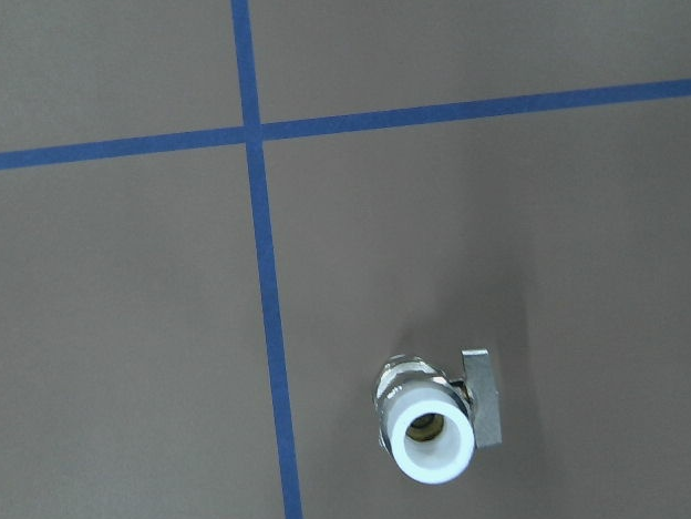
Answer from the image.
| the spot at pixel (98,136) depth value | 11.7 in |
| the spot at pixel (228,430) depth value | 11.9 in |
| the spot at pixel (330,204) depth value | 11.8 in |
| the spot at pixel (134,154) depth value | 11.7 in |
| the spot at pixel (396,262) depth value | 11.9 in |
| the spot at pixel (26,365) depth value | 11.8 in |
